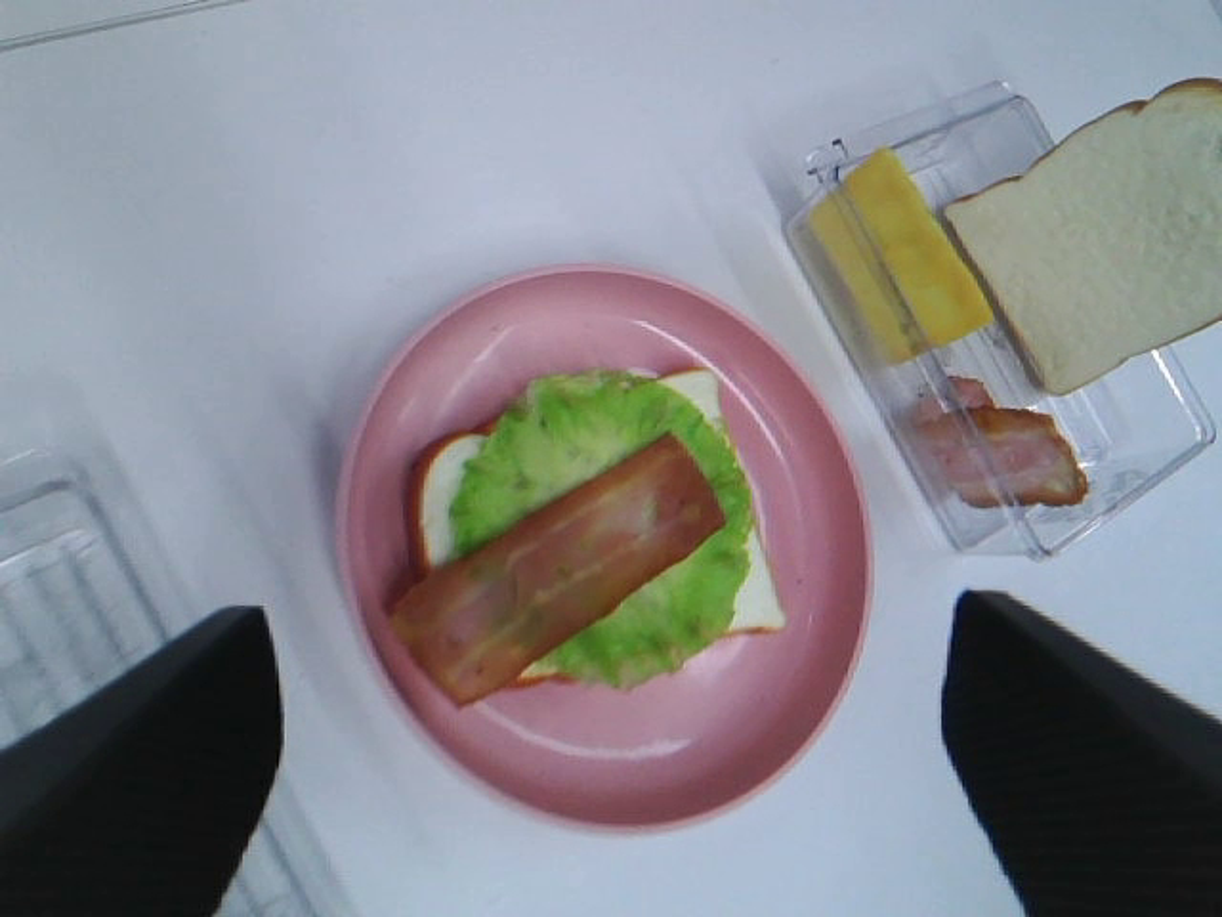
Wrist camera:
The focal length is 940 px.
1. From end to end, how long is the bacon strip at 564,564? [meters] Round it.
My estimate is 0.12 m.
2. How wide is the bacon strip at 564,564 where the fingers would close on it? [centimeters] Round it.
Something like 4 cm.
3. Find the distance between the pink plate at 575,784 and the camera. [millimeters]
The depth is 336 mm.
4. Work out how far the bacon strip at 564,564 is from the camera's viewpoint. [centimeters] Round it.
Roughly 33 cm.
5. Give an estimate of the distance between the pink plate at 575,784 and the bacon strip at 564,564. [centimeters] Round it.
About 8 cm, straight-line.
